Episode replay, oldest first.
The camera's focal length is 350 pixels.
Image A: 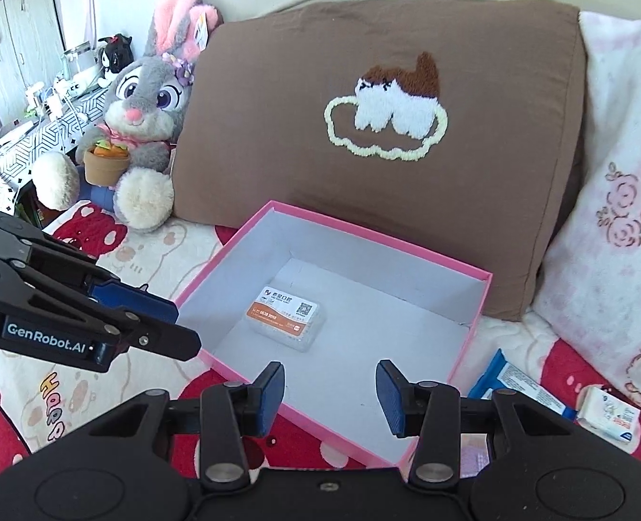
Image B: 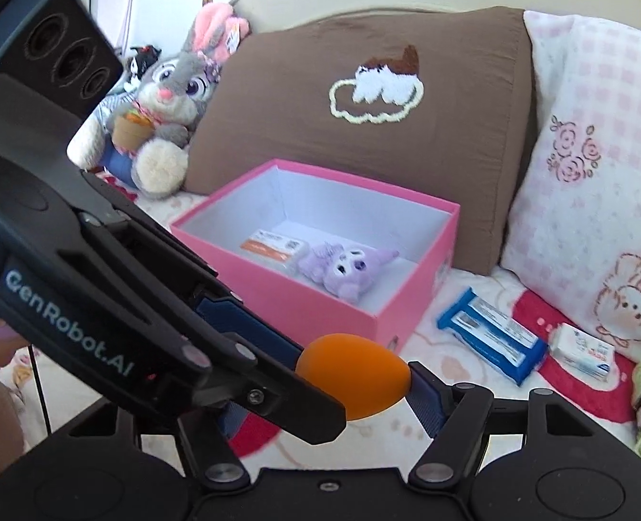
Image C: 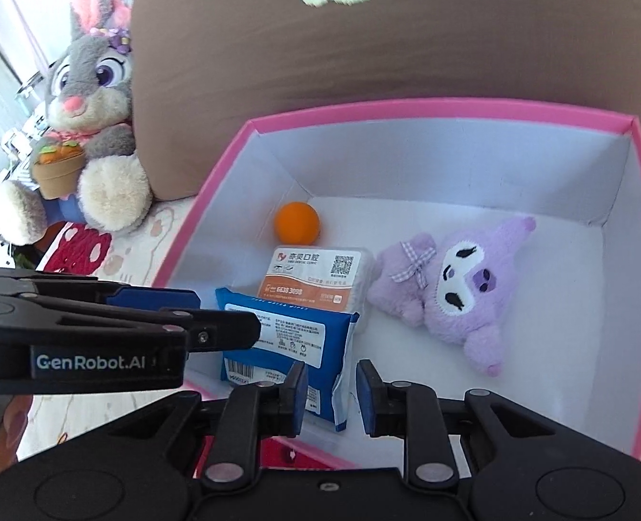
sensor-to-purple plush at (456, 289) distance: 21 centimeters
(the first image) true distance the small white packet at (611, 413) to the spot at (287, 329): 40 centimeters
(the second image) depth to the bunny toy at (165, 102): 66 centimeters
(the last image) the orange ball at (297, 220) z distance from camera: 30 centimeters
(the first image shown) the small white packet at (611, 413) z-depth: 27 centimeters
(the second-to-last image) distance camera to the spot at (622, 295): 31 centimeters
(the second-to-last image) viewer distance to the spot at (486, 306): 39 centimeters
